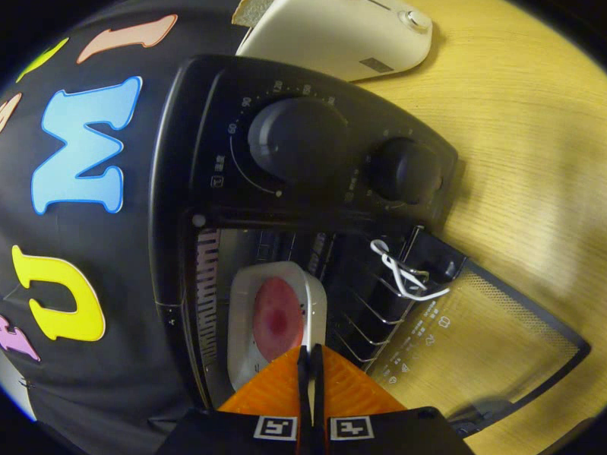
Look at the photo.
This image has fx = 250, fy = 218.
[INFO] farther from viewpoint the toaster oven at (310,197) vs the surface at (387,225): The surface at (387,225)
[INFO] foreground pick, the surface at (349,77) vs the surface at (434,97): The surface at (434,97)
[INFO] the surface at (191,284) vs the surface at (450,297) nearer camera: The surface at (191,284)
[INFO] estimated depth of the surface at (434,276): 13.7 centimetres
